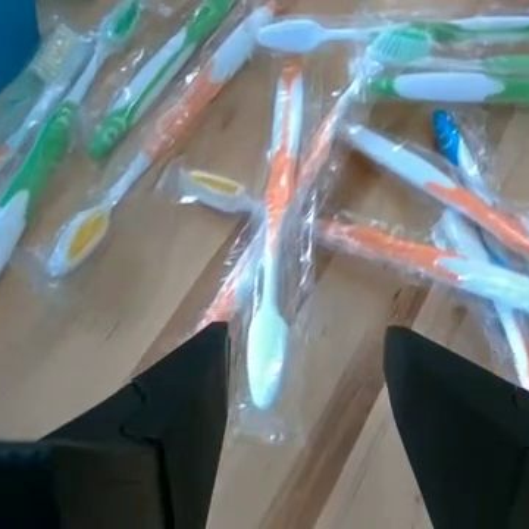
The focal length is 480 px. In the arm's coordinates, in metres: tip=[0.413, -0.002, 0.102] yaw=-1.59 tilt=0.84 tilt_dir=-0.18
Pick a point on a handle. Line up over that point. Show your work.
Handle: pixel (50, 146)
Spot straight below the gripper: (265, 398)
Offset right in the picture ≈ -0.091 m
Offset up in the picture ≈ 0.109 m
Picture right, in the arm's axes = (cos(yaw), sin(yaw)) = (cos(-1.59), sin(-1.59)) = (-0.019, -1.000)
Picture up, in the arm's axes = (-sin(yaw), cos(yaw)) = (1.000, -0.019)
Move = offset right * picture right + offset up * picture up = -0.091 * (-0.019, -1.000) + 0.109 * (1.000, -0.019) = (0.111, 0.089) m
Target = tip + move = (0.413, -0.002) + (0.111, 0.089) = (0.524, 0.087) m
Length of the move = sqrt(0.111^2 + 0.089^2) = 0.142 m
Lined up already (within 0.02 m)? 0.142 >= 0.02, so no
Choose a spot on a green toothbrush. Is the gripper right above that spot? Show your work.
Green toothbrush: pixel (159, 71)
Spot straight below the gripper: (265, 398)
Offset right in the picture ≈ -0.049 m
Offset up in the picture ≈ 0.155 m
Picture right, in the arm's axes = (cos(yaw), sin(yaw)) = (cos(-1.59), sin(-1.59)) = (-0.019, -1.000)
Picture up, in the arm's axes = (-sin(yaw), cos(yaw)) = (1.000, -0.019)
Move = offset right * picture right + offset up * picture up = -0.049 * (-0.019, -1.000) + 0.155 * (1.000, -0.019) = (0.156, 0.046) m
Target = tip + move = (0.413, -0.002) + (0.156, 0.046) = (0.569, 0.044) m
Length of the move = sqrt(0.156^2 + 0.046^2) = 0.163 m
Lined up (within 0.02 m)? 0.163 >= 0.02, so no
